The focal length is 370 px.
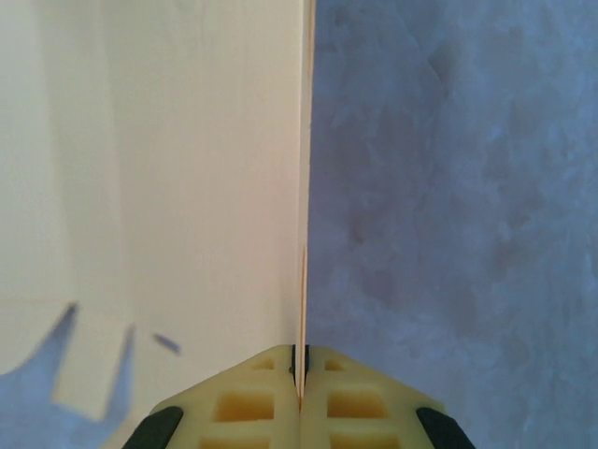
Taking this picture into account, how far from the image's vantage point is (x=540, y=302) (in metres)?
0.32

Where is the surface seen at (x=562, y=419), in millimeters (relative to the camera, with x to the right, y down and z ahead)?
(239, 174, 331)

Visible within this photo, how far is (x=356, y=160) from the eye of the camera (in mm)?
266

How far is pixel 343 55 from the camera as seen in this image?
25.7cm

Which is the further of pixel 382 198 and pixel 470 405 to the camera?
pixel 470 405

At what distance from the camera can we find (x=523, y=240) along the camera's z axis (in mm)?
305

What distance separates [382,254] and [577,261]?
18.8cm

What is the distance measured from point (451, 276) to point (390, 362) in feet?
0.27

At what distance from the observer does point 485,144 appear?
289mm

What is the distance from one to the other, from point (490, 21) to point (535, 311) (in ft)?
0.79

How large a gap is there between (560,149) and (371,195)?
0.576 feet

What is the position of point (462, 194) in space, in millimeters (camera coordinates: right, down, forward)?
(129, -27, 288)

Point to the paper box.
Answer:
(178, 168)

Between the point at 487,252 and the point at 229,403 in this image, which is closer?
the point at 229,403

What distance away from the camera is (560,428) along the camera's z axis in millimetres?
332

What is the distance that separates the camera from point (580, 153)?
311mm

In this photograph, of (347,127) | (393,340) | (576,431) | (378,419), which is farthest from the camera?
(576,431)

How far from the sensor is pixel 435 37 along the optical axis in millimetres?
272
